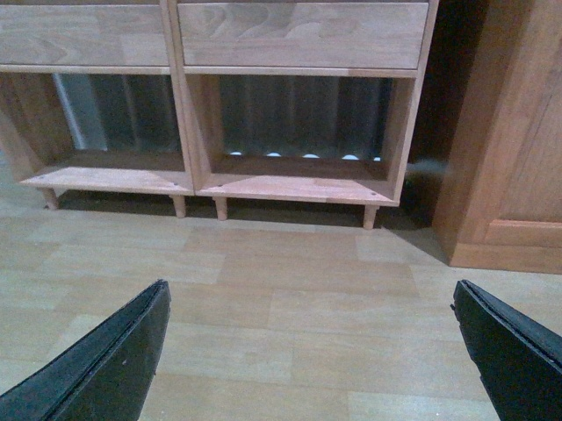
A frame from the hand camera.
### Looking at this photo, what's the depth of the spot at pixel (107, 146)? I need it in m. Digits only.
1.300

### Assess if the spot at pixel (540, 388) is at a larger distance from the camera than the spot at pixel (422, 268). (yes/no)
no

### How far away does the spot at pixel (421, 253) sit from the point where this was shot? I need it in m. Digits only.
0.971

